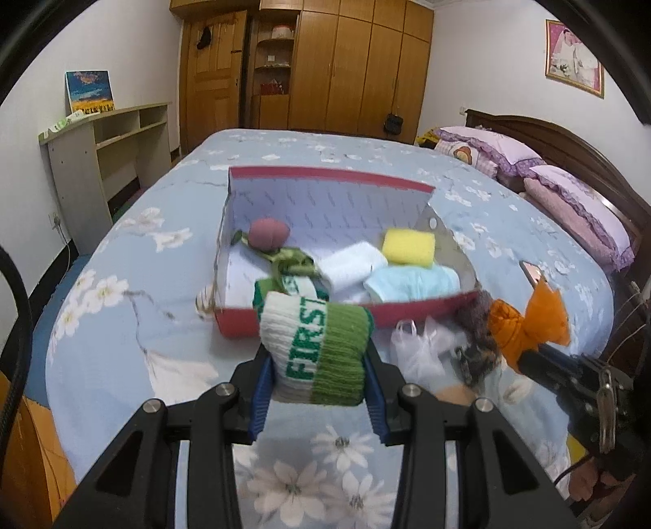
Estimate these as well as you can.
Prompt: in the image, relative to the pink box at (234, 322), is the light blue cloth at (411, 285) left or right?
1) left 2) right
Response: 2) right

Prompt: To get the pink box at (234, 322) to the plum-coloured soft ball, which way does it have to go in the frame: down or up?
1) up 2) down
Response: 1) up

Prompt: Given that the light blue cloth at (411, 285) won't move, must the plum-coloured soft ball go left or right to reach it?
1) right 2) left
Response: 1) right

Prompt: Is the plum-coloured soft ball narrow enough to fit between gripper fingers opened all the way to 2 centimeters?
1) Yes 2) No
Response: 2) No

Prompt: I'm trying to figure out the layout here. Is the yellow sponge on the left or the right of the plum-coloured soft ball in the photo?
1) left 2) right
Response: 2) right

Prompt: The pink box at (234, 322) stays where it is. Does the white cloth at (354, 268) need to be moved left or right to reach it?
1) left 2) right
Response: 1) left

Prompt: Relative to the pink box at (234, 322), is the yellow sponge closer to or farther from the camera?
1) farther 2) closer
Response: 1) farther

